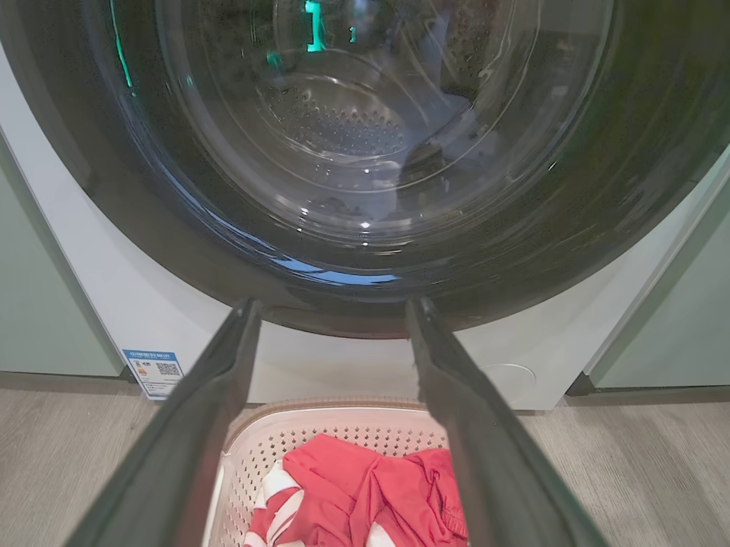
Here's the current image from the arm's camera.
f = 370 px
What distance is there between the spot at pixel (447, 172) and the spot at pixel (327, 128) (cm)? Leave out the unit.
11.1
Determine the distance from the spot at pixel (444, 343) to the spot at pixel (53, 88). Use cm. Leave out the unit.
29.1
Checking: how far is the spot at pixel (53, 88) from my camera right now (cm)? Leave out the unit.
22.2
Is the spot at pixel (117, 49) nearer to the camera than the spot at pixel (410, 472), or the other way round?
spot at pixel (117, 49)
